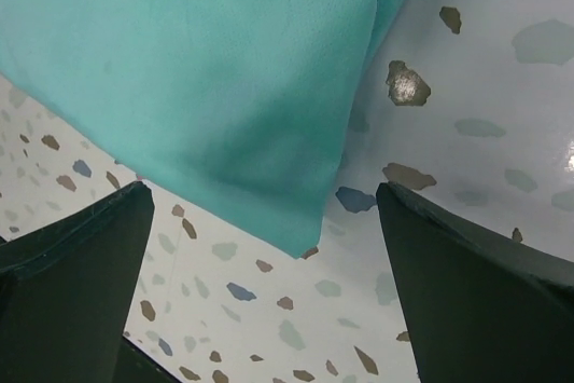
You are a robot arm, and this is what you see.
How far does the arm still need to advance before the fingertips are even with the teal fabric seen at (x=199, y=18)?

2.2 inches.

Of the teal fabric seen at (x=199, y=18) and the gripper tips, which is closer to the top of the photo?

The teal fabric seen at (x=199, y=18).

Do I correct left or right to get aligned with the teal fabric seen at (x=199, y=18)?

Left.

